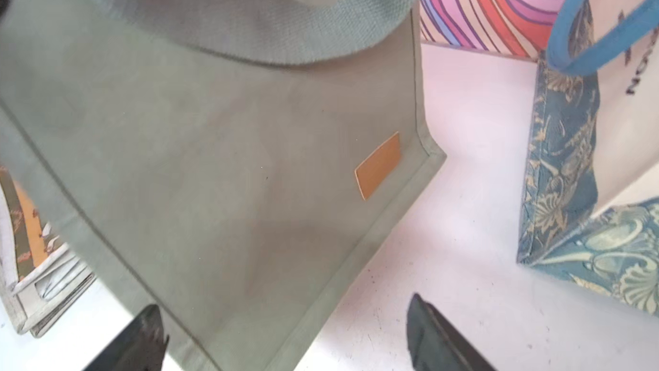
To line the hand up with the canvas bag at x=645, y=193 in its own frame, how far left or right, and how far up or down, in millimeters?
238 millimeters to the right and 39 millimeters down
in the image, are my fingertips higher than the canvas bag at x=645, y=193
no
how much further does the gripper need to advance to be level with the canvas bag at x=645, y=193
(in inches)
4.6 inches
